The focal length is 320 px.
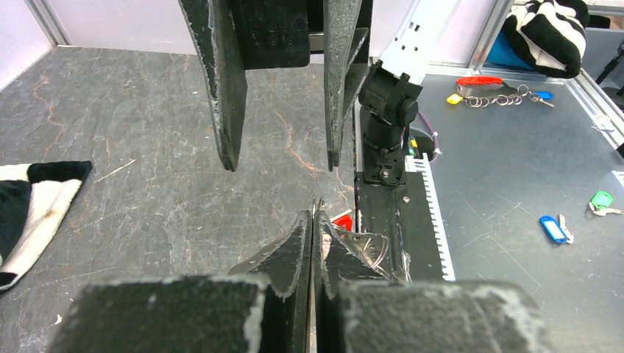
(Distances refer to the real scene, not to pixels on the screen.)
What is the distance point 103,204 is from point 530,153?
0.731 m

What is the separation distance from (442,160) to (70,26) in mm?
900

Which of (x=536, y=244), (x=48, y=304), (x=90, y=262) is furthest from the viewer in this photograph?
(x=536, y=244)

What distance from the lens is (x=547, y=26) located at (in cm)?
67.6

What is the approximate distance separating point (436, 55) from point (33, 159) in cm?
83.7

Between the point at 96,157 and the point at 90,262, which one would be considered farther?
the point at 96,157

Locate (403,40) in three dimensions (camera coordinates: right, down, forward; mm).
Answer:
(118, -188, 433)

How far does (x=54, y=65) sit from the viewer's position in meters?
0.692

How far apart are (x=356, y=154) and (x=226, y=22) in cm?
43.7

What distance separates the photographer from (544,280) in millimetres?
426

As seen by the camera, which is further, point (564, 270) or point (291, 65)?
point (564, 270)

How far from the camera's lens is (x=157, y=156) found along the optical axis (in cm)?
53.6

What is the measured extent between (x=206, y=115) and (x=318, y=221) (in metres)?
0.545

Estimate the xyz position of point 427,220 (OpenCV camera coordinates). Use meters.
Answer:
(0.166, 0.065, 0.476)

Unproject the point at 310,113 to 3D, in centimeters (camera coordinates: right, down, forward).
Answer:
(-1.2, -12.6, 63.0)

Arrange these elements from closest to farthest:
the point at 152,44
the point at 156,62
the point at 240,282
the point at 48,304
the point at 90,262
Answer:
the point at 240,282
the point at 48,304
the point at 90,262
the point at 156,62
the point at 152,44

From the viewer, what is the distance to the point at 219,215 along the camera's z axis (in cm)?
46.8

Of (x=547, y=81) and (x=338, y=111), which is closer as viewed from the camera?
(x=338, y=111)

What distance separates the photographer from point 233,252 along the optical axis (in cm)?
43.1

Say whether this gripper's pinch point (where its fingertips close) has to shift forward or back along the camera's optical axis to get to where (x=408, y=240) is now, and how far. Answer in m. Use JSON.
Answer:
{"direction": "forward", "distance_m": 0.305}

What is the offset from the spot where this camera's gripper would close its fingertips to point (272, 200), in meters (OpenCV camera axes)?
(-0.066, 0.017, 0.341)

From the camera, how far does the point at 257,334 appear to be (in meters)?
0.034

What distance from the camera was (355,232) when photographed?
0.462m

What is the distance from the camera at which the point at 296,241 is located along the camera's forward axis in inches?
4.12

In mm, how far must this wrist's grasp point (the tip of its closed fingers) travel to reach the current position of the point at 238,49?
104

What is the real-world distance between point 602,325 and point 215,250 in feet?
1.644

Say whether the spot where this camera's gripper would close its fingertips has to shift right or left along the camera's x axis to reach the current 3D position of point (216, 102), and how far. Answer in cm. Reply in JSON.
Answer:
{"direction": "left", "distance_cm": 4.0}
